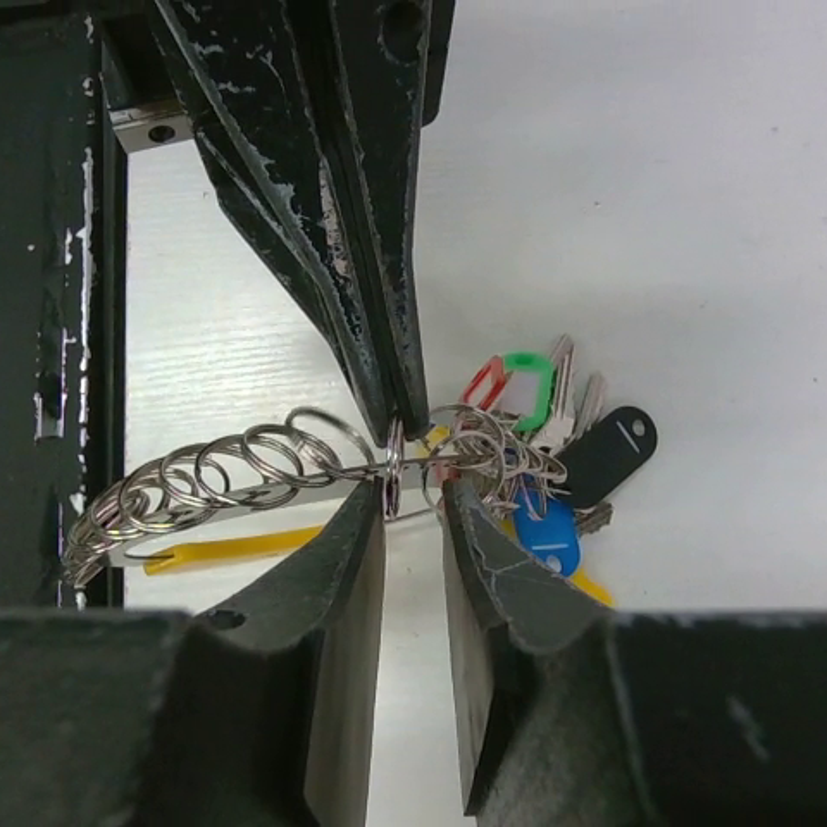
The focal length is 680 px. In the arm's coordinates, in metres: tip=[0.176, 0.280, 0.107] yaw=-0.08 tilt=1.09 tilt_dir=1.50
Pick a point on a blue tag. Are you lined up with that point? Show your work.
Blue tag: at (550, 538)
Going straight down, the gripper lands at: (421, 516)
Offset right in the image ≈ 0.044 m
Offset up in the image ≈ -0.008 m
Image right, in the arm's axes = (cos(yaw), sin(yaw)) = (cos(-0.08), sin(-0.08)) = (0.997, -0.080)
Image up, in the arm's axes = (-sin(yaw), cos(yaw)) = (0.080, 0.997)
Move = offset right × image right + offset up × image up = 0.044 × (0.997, -0.080) + (-0.008) × (0.080, 0.997) = (0.043, -0.011) m
New position = tip + move = (0.176, 0.280) + (0.043, -0.011) = (0.219, 0.269) m
Distance to move = √(0.043² + (-0.011)²) = 0.044 m
Lined up (within 0.02 m)? 0.044 ≥ 0.02, so no
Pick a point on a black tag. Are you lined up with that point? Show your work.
Black tag: at (603, 457)
Going straight down, the gripper lands at: (421, 516)
Offset right in the image ≈ 0.066 m
Offset up in the image ≈ 0.020 m
Image right, in the arm's axes = (cos(yaw), sin(yaw)) = (cos(-0.08), sin(-0.08)) = (0.997, -0.080)
Image up, in the arm's axes = (-sin(yaw), cos(yaw)) = (0.080, 0.997)
Move = offset right × image right + offset up × image up = 0.066 × (0.997, -0.080) + 0.020 × (0.080, 0.997) = (0.067, 0.015) m
New position = tip + move = (0.176, 0.280) + (0.067, 0.015) = (0.243, 0.295) m
Distance to move = √(0.067² + 0.015²) = 0.069 m
Lined up (within 0.02 m)? 0.069 ≥ 0.02, so no
